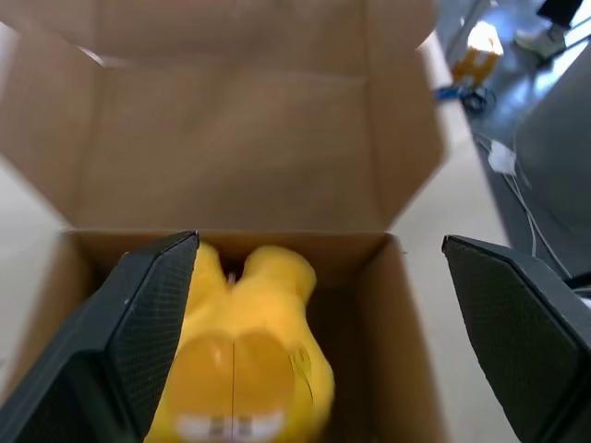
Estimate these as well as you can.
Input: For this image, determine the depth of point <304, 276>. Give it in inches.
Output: 7.7 in, roughly.
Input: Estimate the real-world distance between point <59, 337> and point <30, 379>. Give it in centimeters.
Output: Approximately 0.7 cm.
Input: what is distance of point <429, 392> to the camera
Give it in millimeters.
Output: Point <429, 392> sits about 161 mm away.
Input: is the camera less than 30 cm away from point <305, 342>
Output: Yes
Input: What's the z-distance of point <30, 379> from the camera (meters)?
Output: Estimated at 0.053 m.
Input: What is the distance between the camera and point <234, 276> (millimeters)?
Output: I'd say 211 mm.
